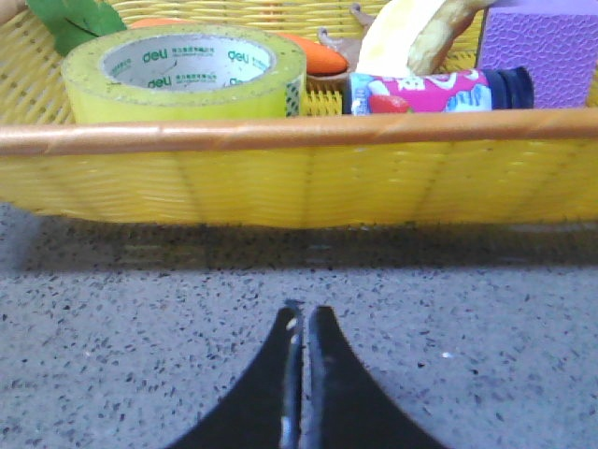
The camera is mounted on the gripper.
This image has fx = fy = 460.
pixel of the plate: No plate in this image.
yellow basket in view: Yes.
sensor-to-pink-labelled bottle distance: 202 mm.
